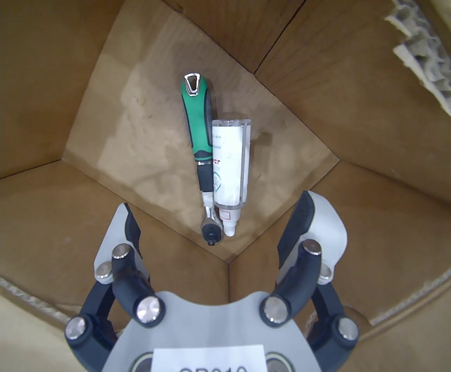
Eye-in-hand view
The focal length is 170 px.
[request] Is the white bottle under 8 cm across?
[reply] Yes
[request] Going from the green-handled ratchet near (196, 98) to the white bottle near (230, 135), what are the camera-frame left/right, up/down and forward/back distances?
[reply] 3.3 cm to the right; 3.6 cm down; 0.0 cm back
